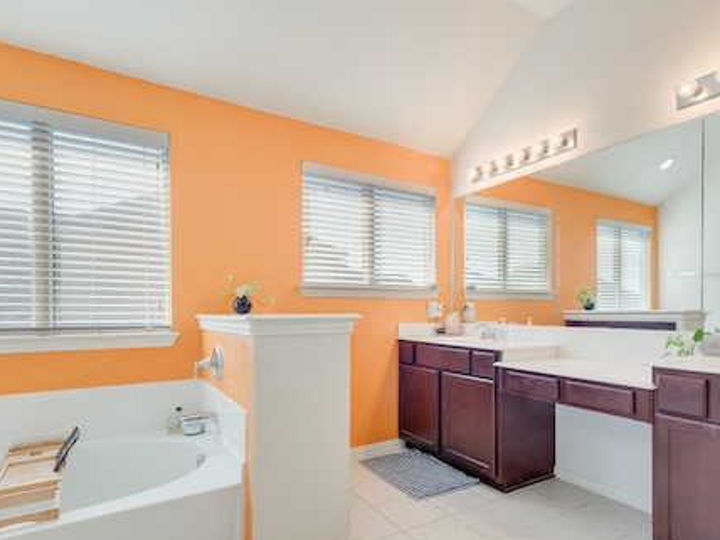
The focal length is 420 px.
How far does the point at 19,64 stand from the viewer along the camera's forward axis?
256 centimetres

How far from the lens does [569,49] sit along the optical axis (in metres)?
2.83

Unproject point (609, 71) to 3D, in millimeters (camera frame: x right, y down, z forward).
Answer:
(1563, -1220, 2576)

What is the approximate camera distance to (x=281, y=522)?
5.99 ft

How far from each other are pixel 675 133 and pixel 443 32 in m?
1.58

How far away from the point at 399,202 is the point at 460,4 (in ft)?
4.79

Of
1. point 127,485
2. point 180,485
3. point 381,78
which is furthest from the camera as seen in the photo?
point 381,78

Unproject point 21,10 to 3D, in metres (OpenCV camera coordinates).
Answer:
(-1.68, -1.28, 2.41)

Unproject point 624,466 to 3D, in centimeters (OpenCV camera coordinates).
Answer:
(163, 121, 233)

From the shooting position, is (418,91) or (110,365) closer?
(110,365)

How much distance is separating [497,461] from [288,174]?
8.18ft

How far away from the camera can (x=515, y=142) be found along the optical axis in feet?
10.6

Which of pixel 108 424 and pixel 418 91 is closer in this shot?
pixel 108 424

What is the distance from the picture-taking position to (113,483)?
240 cm

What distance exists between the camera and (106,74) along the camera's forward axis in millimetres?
2748

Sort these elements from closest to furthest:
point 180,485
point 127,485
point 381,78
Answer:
point 180,485
point 127,485
point 381,78

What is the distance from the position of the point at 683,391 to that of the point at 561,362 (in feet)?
3.00

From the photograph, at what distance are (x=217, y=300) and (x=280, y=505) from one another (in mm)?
1510

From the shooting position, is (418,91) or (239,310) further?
(418,91)

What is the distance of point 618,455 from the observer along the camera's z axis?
2.37m

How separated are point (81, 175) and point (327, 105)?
1.63 meters

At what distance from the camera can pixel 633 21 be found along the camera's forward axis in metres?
2.45

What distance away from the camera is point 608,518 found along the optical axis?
215cm
